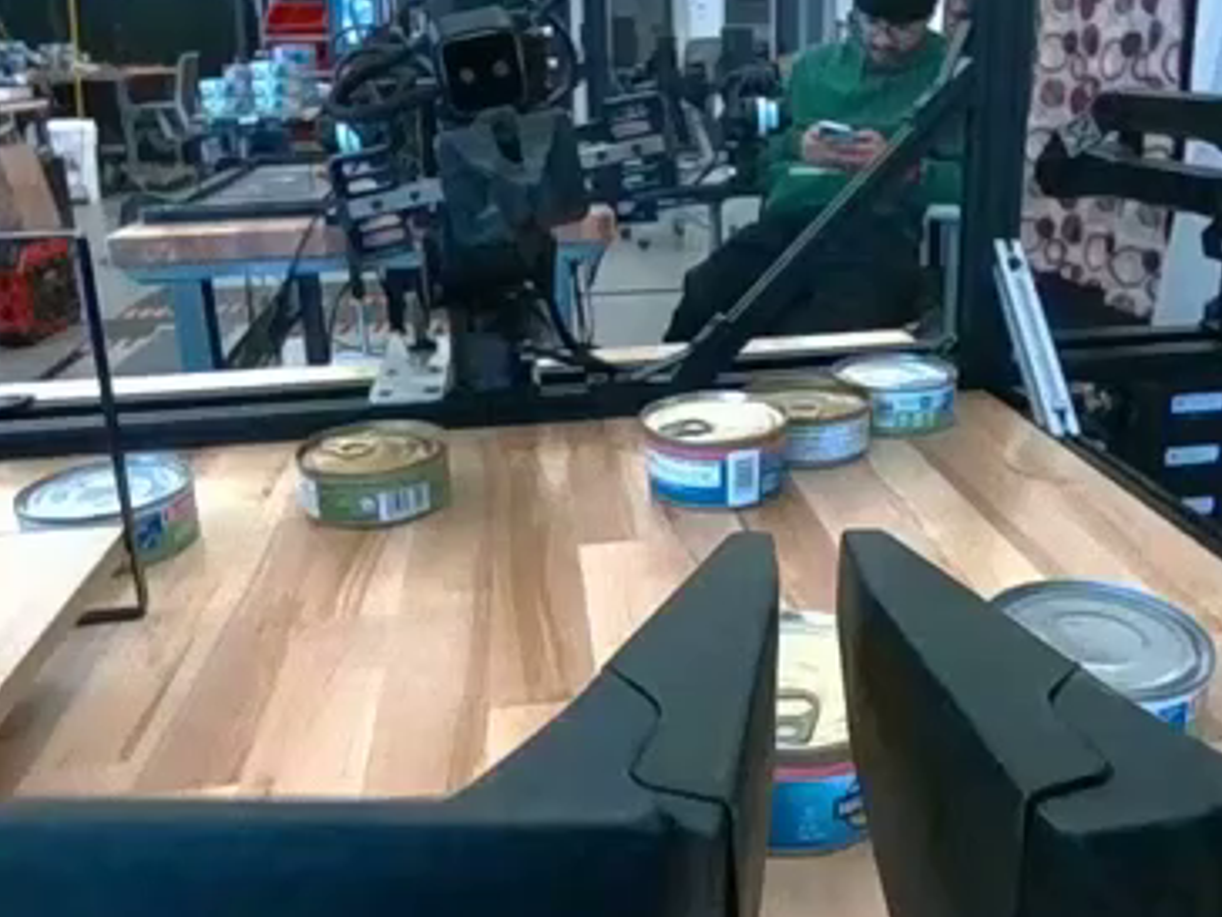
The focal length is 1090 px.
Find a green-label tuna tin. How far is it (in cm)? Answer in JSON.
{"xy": [370, 468], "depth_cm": 59.1}
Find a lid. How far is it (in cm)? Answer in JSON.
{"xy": [1139, 643], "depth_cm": 39.9}
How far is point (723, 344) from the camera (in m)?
0.758
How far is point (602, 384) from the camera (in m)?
0.752
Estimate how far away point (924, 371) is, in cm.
73.5
